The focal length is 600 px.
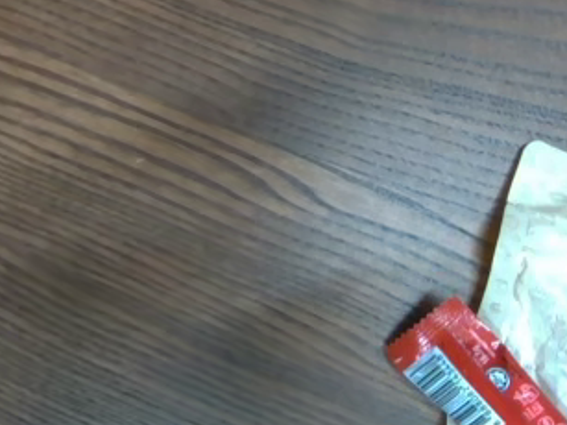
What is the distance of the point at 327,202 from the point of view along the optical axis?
0.738ft

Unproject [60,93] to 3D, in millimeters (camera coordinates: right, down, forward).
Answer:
(-86, -46, 224)

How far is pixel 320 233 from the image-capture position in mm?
225

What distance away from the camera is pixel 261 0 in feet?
0.742

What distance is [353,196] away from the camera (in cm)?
22.5

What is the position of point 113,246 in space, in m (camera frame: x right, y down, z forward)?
(-0.064, 0.013, 0.223)

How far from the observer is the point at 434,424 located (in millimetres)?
223

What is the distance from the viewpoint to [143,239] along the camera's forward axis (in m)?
0.224

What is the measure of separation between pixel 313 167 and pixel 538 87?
90 mm

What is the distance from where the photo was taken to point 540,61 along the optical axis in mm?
227

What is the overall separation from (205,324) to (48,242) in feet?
0.219

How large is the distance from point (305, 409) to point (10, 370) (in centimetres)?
11.1

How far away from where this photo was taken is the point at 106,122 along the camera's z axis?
0.736 feet

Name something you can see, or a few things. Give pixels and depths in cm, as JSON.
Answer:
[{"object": "red stick pack", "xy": [497, 411], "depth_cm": 20.5}]

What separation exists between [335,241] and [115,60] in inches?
4.25
